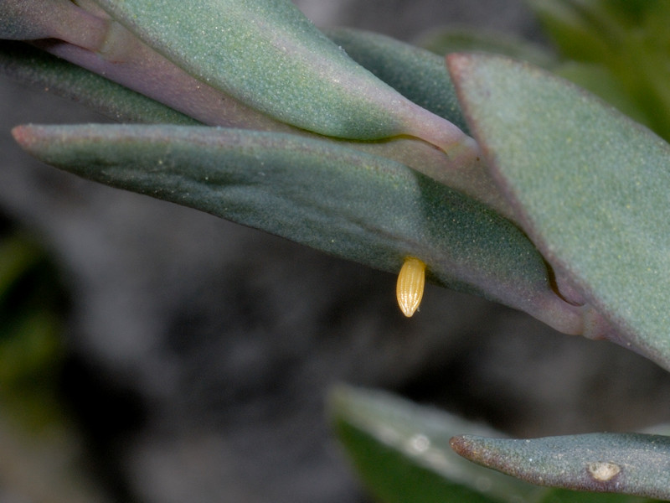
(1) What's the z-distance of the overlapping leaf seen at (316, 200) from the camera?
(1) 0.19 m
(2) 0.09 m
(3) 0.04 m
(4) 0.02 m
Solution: 4
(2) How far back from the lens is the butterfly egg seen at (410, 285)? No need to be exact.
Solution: 0.02 m.
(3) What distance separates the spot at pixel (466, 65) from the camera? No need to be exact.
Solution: 0.02 m.
